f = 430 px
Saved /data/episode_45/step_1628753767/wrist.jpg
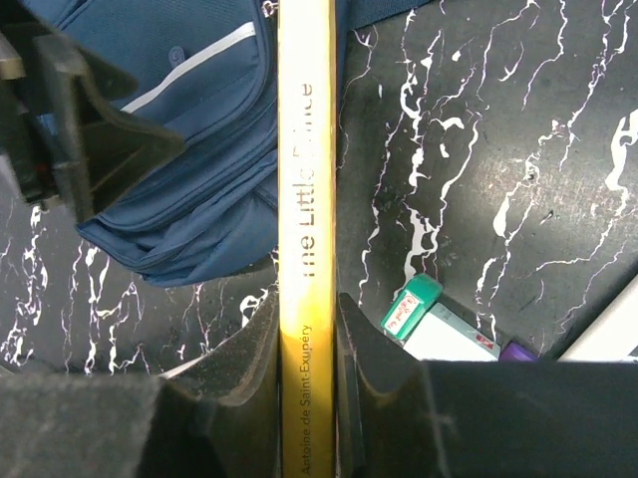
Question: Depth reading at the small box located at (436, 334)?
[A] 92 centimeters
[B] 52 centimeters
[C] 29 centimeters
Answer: [C]

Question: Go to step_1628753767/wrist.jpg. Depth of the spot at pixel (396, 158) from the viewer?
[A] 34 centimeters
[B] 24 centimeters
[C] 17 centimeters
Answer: [A]

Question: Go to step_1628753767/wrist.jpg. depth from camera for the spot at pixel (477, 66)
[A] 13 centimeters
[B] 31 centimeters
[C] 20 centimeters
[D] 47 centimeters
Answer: [B]

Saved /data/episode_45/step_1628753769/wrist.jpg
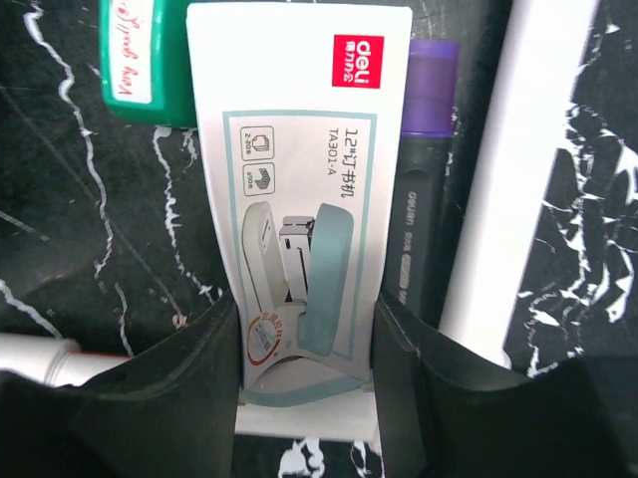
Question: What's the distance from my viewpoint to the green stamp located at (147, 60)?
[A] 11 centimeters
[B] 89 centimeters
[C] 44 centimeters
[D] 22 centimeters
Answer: [A]

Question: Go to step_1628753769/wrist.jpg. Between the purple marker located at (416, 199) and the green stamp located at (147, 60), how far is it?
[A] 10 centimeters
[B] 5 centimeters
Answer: [A]

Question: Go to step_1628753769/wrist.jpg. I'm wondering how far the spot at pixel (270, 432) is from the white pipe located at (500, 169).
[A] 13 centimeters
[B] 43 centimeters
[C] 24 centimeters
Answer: [A]

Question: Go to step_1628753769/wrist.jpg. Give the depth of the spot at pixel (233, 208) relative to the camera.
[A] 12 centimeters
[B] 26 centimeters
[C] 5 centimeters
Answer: [A]

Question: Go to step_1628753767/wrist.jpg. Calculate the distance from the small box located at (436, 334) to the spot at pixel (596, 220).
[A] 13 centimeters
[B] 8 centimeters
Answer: [A]

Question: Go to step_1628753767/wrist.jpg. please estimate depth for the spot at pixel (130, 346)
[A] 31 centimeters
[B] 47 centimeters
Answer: [B]

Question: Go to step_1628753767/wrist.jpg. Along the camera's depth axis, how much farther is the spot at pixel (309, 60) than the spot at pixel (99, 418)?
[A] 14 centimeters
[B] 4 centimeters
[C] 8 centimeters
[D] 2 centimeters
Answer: [C]

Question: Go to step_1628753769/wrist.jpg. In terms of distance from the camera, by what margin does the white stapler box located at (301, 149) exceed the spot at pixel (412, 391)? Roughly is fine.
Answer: 3 centimeters

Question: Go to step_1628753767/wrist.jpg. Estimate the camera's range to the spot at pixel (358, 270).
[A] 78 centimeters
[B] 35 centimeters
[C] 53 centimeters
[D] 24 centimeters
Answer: [B]

